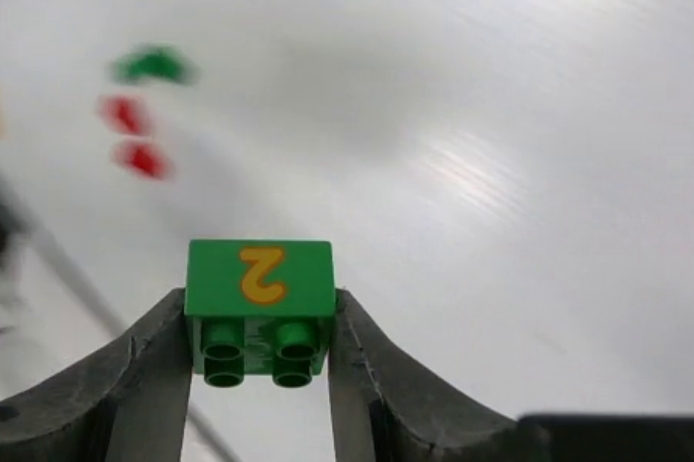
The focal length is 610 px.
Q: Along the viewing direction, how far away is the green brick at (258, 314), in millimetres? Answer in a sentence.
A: The range from the camera to the green brick at (258, 314) is 126mm.
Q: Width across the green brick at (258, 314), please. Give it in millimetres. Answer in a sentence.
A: Width-wise, the green brick at (258, 314) comes in at 31mm.
